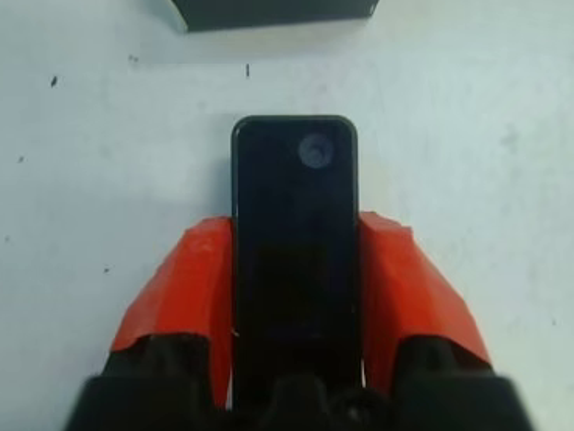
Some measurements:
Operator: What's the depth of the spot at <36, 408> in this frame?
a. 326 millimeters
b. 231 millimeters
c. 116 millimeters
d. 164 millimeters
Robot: c. 116 millimeters
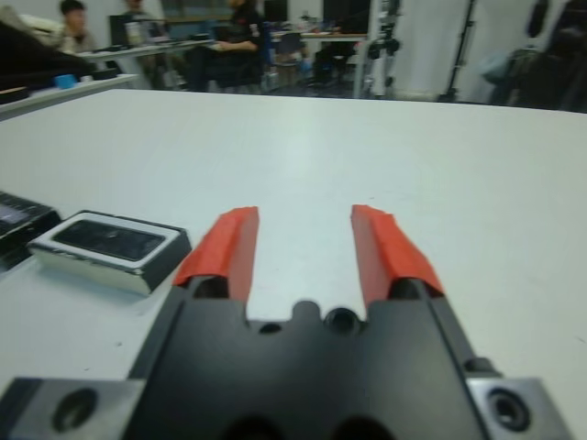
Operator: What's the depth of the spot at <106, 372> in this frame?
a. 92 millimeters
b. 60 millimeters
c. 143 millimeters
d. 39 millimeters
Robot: c. 143 millimeters
